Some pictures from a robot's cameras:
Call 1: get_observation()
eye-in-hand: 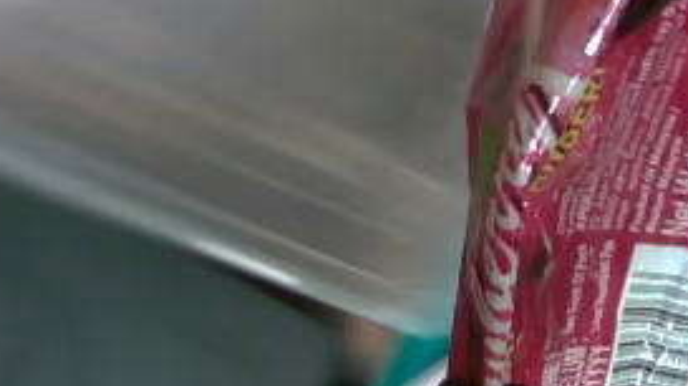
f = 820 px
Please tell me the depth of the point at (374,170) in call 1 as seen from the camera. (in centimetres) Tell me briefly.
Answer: Around 30.0 cm.
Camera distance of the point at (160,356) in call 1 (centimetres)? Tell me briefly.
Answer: Maybe 32.8 cm.
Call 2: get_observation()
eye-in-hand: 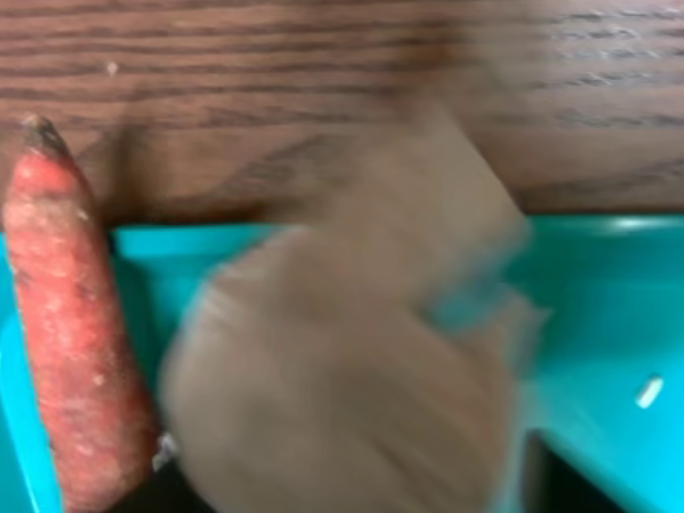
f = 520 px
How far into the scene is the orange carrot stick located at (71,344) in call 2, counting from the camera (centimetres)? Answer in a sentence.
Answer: The orange carrot stick located at (71,344) in call 2 sits about 9.9 cm away.
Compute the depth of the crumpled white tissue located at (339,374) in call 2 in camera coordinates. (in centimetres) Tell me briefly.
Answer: Roughly 8.4 cm.
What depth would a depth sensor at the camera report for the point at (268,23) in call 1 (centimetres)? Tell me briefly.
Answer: Roughly 29.4 cm.
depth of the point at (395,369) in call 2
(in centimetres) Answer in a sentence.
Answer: I'd say 8.5 cm.
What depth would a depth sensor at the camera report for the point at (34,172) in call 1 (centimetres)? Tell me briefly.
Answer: Somewhere near 31.9 cm.
